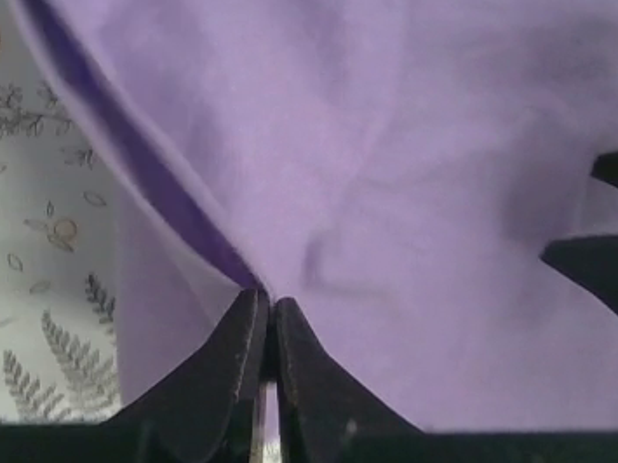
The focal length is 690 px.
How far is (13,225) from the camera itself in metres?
0.217

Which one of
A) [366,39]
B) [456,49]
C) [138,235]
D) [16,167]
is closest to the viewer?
[16,167]

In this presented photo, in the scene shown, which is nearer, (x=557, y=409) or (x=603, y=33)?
(x=603, y=33)

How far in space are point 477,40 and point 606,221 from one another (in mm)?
137

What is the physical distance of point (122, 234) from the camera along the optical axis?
23.4 cm

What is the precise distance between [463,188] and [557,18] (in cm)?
9.1

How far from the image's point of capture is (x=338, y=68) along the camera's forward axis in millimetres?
268

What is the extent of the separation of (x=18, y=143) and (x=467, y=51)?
0.193 m

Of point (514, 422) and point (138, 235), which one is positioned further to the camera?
point (514, 422)

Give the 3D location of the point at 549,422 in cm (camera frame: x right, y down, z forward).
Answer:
(13.5, 10.7, 39.2)

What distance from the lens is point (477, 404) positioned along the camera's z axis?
361mm

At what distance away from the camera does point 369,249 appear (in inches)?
11.75

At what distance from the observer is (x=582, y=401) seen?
401mm

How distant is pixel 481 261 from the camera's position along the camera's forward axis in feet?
1.115

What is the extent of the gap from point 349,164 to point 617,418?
0.260m

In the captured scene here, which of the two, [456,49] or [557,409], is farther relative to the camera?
[557,409]

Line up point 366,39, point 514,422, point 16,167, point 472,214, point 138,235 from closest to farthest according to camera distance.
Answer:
1. point 16,167
2. point 138,235
3. point 366,39
4. point 472,214
5. point 514,422

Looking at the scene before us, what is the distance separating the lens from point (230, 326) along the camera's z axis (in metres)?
0.119

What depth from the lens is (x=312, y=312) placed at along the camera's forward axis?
0.286 m

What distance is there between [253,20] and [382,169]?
0.284 ft

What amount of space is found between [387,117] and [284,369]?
202 mm

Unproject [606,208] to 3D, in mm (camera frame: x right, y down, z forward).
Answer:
(160, -13, 374)

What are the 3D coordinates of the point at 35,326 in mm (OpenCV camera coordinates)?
(-93, 32, 228)
